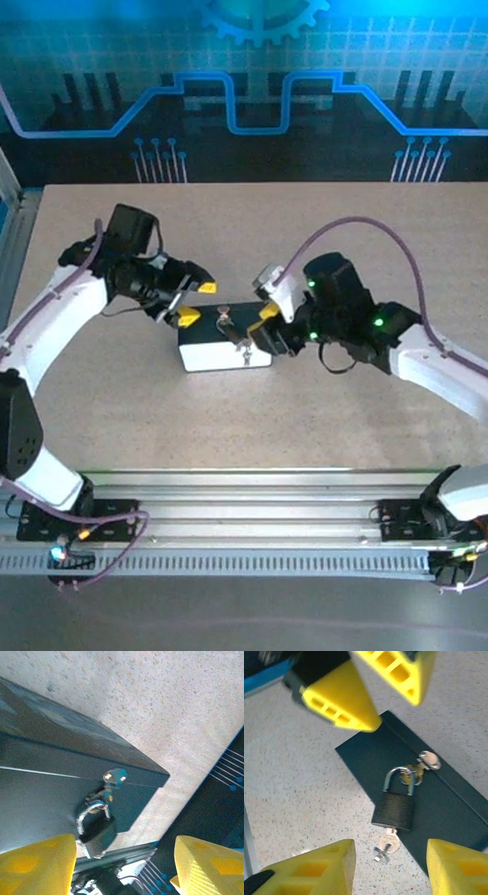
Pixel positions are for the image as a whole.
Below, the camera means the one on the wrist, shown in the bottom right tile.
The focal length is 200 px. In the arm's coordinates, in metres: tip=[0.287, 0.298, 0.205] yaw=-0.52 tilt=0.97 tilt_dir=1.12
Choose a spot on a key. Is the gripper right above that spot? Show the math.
Key: pixel (387, 844)
Where the gripper would land: (407, 872)
Gap right in the image ≈ -0.010 m
Gap up in the image ≈ 0.014 m
Image right, in the arm's axes = (cos(yaw), sin(yaw)) = (cos(-0.52), sin(-0.52)) = (0.868, -0.497)
Image up, in the arm's axes = (-sin(yaw), cos(yaw)) = (0.497, 0.868)
Move = gap right · image right + gap up · image up = -0.010 · (0.868, -0.497) + 0.014 · (0.497, 0.868) = (-0.002, 0.017) m
Target = tip + move = (0.287, 0.298) + (-0.002, 0.017) = (0.285, 0.315) m
Distance to move = √((-0.002)² + 0.017²) = 0.017 m
Lined up (within 0.02 m)? 0.017 < 0.02, so yes
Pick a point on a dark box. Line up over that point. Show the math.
Dark box: pixel (453, 803)
Where the gripper would land: (407, 872)
Gap right in the image ≈ 0.046 m
Gap up in the image ≈ 0.045 m
Image right, in the arm's axes = (cos(yaw), sin(yaw)) = (cos(-0.52), sin(-0.52)) = (0.868, -0.497)
Image up, in the arm's axes = (-sin(yaw), cos(yaw)) = (0.497, 0.868)
Move = gap right · image right + gap up · image up = 0.046 · (0.868, -0.497) + 0.045 · (0.497, 0.868) = (0.062, 0.016) m
Target = tip + move = (0.287, 0.298) + (0.062, 0.016) = (0.349, 0.314) m
Distance to move = √(0.062² + 0.016²) = 0.064 m
Lined up before moving (within 0.02 m)? 0.064 ≥ 0.02, so no
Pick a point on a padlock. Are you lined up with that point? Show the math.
Padlock: pixel (395, 810)
Where the gripper would land: (407, 872)
Gap right in the image ≈ -0.003 m
Gap up in the image ≈ 0.039 m
Image right, in the arm's axes = (cos(yaw), sin(yaw)) = (cos(-0.52), sin(-0.52)) = (0.868, -0.497)
Image up, in the arm's axes = (-sin(yaw), cos(yaw)) = (0.497, 0.868)
Move = gap right · image right + gap up · image up = -0.003 · (0.868, -0.497) + 0.039 · (0.497, 0.868) = (0.017, 0.035) m
Target = tip + move = (0.287, 0.298) + (0.017, 0.035) = (0.304, 0.333) m
Distance to move = √(0.017² + 0.035²) = 0.039 m
Lined up (within 0.02 m)? 0.039 ≥ 0.02, so no
